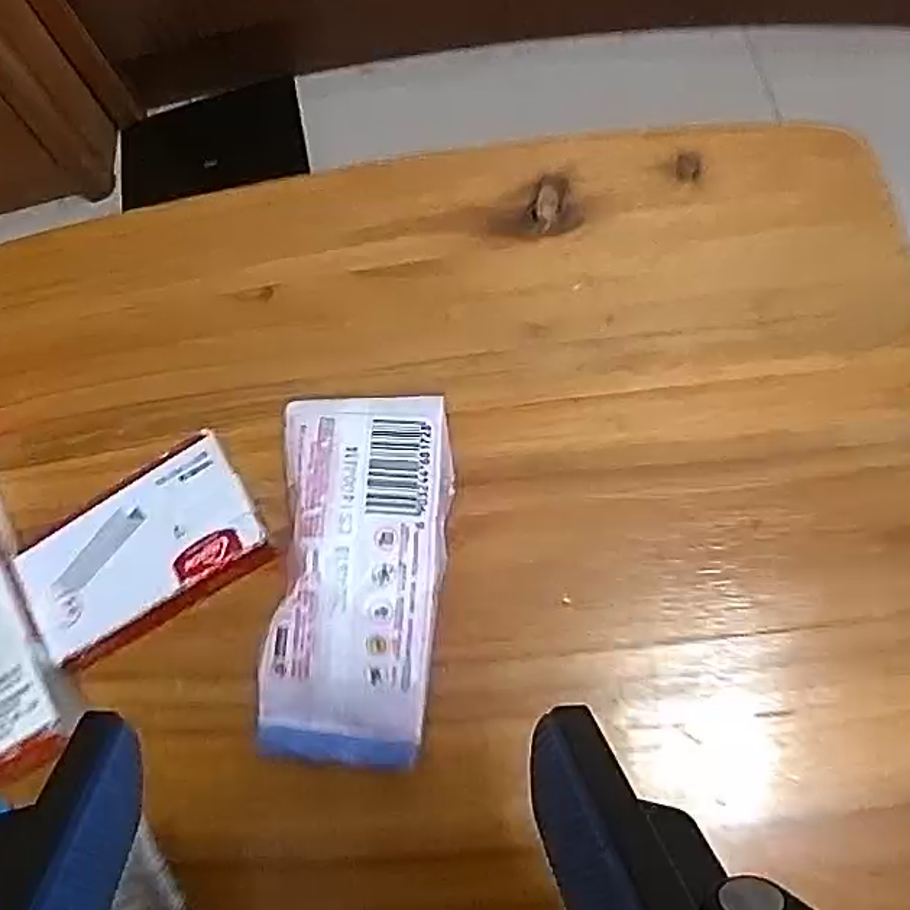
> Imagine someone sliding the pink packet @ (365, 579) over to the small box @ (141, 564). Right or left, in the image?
Left.
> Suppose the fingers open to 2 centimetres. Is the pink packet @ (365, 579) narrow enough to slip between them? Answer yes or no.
No.
